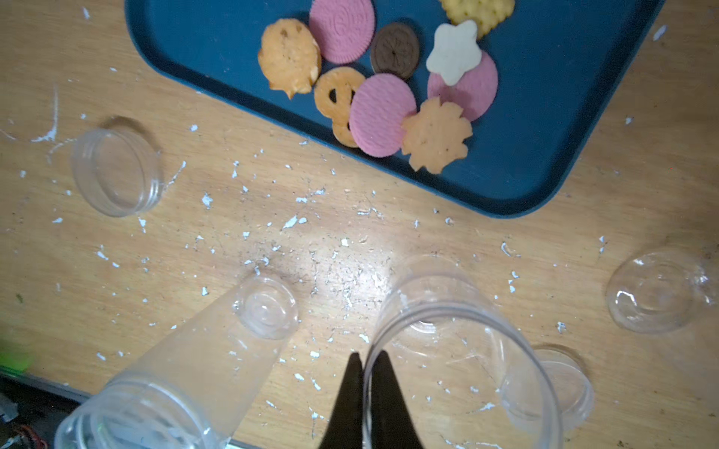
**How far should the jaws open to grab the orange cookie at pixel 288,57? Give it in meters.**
about 0.040 meters

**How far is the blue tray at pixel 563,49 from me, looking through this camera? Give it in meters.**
about 0.151 meters

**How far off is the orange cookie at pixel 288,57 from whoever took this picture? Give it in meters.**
about 0.160 meters

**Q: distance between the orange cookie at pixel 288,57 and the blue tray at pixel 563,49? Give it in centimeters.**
about 16.8 centimeters

